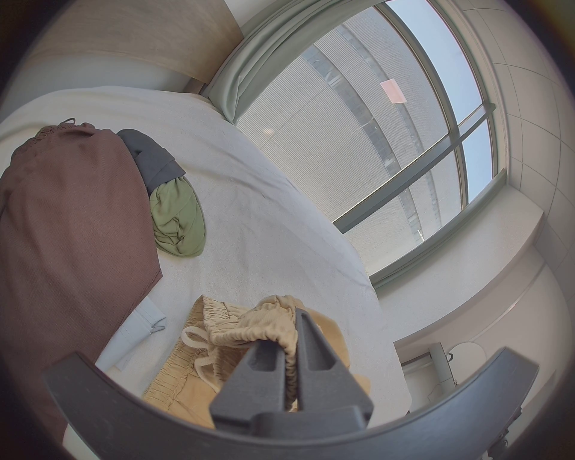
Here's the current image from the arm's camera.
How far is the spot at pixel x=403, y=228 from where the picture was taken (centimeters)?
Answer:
152.0 centimeters
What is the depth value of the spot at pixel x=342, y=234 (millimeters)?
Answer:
1491 millimeters
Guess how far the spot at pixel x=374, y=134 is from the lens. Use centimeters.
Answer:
105.9 centimeters
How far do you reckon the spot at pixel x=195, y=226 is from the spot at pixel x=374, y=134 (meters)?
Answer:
1.450 meters
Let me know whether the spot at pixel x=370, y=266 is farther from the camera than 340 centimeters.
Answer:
no
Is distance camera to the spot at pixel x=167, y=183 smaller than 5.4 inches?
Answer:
no
